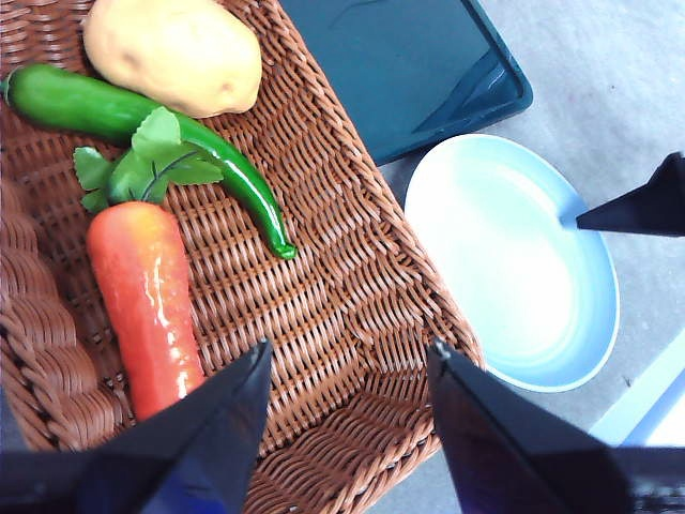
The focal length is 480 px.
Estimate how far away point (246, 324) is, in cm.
26.5
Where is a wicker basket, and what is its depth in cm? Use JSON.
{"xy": [350, 311], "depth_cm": 29.1}
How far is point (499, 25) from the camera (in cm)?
49.6
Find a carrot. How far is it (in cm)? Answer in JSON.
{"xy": [139, 262], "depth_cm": 21.7}
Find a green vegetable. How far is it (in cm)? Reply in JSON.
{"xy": [157, 160], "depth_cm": 22.8}
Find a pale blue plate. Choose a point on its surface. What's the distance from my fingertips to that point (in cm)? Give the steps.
Where the fingertips would meet: at (354, 374), depth: about 12.3 cm
Pale blue plate: at (490, 209), depth: about 39.2 cm
Ahead = object depth - fingertip depth = 39.2 - 12.3 = 26.9 cm
Right of the fingertips: about 11.2 cm
Down from the fingertips: about -6.9 cm
Total distance = sqrt(ahead^2 + right^2 + down^2) = sqrt(26.9^2 + 11.2^2 + (-6.9)^2) = 29.9 cm
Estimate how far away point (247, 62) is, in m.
0.267
